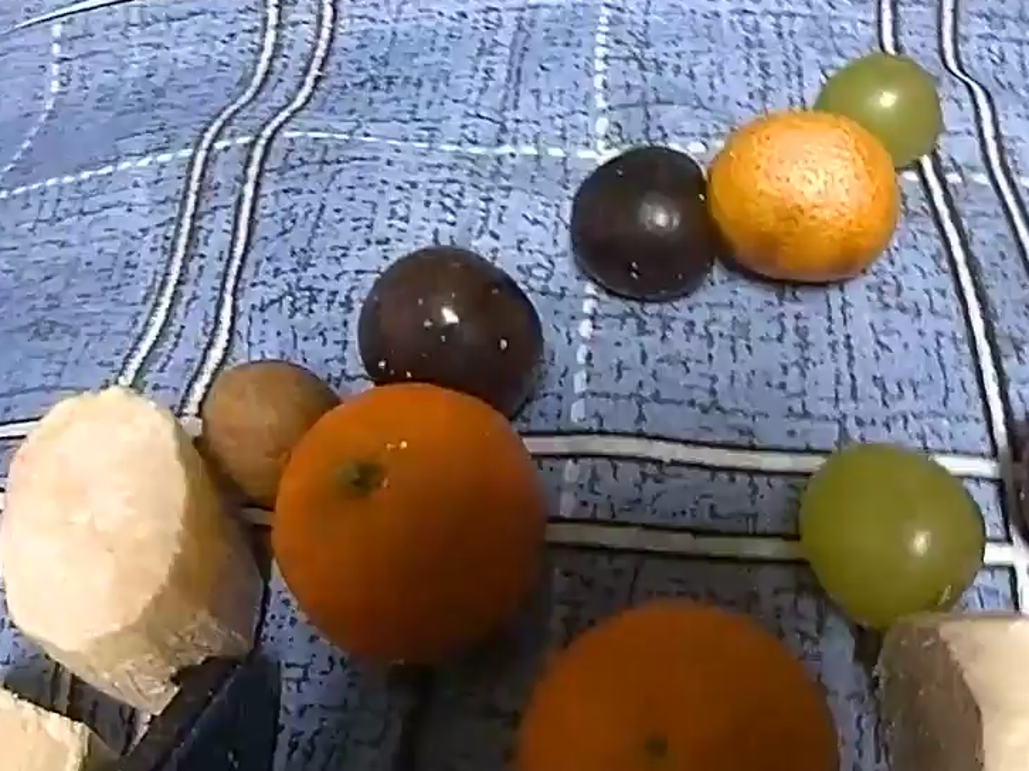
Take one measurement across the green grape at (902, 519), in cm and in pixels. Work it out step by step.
Physical size ≈ 2.3 cm
Opposite edges: (826, 596), (949, 472)
Size in the image = √((949 - 826)² + (596 - 472)²) = 175 px
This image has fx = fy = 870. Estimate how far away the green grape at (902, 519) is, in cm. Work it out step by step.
Distance from the camera = focal length × physical size / size in the image = 870 × 2.3 / 175 = 11.4 cm
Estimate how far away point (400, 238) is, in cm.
15.4
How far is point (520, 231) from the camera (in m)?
0.156
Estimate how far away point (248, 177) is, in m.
0.165
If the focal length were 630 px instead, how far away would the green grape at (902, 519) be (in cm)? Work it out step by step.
Distance from the camera = focal length × physical size / size in the image = 630 × 2.3 / 175 = 8.3 cm
